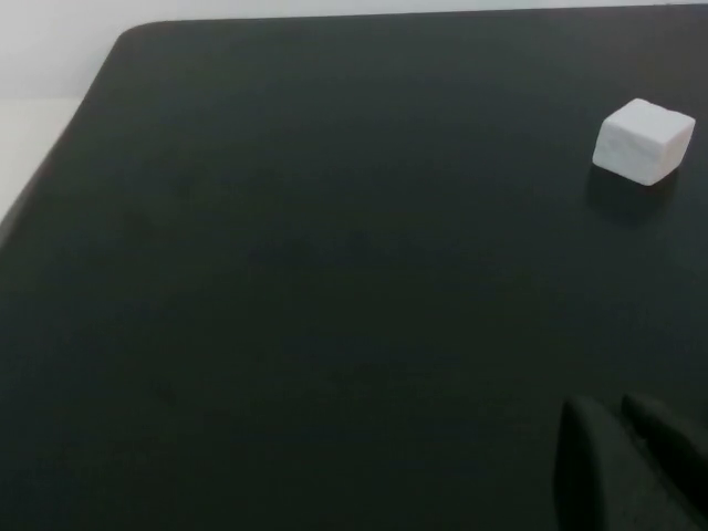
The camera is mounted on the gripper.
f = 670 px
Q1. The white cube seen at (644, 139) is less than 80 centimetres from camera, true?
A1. Yes.

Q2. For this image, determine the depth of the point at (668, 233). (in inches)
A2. 12.7 inches.

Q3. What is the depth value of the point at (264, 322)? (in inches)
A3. 11.0 inches.

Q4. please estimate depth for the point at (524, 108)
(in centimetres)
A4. 42.9 centimetres.

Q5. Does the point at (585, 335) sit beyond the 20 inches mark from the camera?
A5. No.

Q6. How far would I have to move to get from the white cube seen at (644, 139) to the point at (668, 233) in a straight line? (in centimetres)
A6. 5.6 centimetres.

